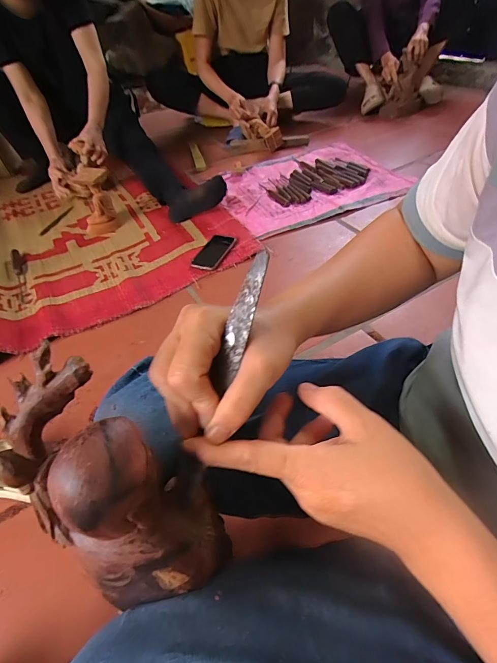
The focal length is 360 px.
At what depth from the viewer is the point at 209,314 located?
0.222m

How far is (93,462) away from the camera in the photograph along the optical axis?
177 millimetres

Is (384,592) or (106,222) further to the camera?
(106,222)

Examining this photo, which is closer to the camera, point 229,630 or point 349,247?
point 229,630

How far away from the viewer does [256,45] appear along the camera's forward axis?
149.2cm

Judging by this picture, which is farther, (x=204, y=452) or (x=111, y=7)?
(x=111, y=7)

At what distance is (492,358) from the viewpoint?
229mm

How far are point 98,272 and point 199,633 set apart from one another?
0.925m

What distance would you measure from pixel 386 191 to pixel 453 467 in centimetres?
104.3

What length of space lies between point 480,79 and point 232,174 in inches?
56.47

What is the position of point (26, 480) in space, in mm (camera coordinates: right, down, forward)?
(-129, 87, 208)

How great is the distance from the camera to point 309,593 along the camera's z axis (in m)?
0.236

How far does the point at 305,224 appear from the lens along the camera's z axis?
41.70 inches

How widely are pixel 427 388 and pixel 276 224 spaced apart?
2.685ft

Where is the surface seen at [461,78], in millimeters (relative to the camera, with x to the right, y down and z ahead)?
(1065, -1265, 1791)

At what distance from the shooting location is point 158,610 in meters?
0.223

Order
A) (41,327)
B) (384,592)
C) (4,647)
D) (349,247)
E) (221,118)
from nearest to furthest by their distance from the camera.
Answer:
1. (384,592)
2. (349,247)
3. (4,647)
4. (41,327)
5. (221,118)

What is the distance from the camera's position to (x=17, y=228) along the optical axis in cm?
118.4

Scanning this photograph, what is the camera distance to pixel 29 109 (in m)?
1.160

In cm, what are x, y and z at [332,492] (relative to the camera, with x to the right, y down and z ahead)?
(4.9, 9.3, 20.7)

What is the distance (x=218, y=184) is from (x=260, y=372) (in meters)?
0.932

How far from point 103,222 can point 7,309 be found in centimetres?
38.7

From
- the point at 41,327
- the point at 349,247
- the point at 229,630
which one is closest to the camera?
the point at 229,630
